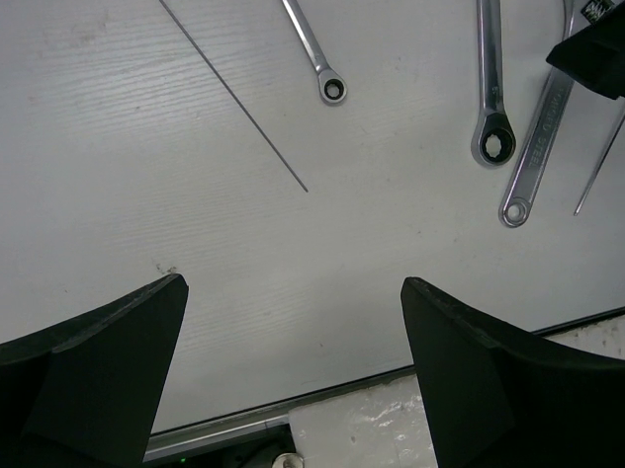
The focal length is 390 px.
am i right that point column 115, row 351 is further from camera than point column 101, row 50 no
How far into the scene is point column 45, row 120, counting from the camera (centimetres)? 28.6 cm
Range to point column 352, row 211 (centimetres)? 32.8 cm
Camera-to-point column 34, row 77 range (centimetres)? 28.1 cm
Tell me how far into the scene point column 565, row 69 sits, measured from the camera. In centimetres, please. 27.4 cm
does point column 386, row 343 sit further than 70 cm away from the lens no
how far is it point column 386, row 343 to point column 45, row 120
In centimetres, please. 33.0 cm
